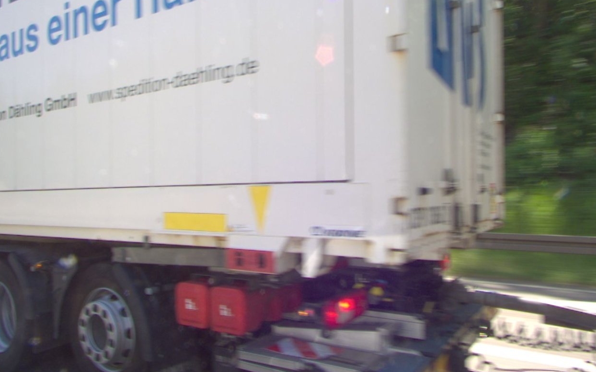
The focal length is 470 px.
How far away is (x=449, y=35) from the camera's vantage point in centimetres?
197

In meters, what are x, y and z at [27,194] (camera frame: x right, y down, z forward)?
(-2.10, 0.06, 3.68)

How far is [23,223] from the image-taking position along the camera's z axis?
3.72 m

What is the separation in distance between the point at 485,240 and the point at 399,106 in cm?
66

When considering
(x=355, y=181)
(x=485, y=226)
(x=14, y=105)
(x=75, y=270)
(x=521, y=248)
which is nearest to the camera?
(x=485, y=226)

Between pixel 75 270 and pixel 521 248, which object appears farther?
pixel 75 270

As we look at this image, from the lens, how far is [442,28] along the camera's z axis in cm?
199

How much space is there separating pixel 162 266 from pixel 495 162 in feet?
7.87

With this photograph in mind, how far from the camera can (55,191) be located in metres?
3.45

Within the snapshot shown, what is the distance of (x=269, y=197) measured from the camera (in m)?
2.46

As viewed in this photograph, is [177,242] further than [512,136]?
Yes

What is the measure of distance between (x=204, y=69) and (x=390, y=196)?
1320 mm

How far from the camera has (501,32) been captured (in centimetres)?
190

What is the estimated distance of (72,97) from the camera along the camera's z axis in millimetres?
3366

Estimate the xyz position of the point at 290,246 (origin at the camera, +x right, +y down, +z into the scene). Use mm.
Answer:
(-35, 301, 2423)

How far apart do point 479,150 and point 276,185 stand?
1.00 metres

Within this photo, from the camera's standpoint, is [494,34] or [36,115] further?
[36,115]

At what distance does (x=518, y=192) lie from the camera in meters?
2.11

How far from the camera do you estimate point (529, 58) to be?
99.1 inches

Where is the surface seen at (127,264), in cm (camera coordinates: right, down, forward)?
(-132, 59, 366)

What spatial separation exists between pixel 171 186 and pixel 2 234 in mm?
2126

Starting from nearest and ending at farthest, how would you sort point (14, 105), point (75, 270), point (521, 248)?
1. point (521, 248)
2. point (75, 270)
3. point (14, 105)

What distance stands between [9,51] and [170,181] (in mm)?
2122
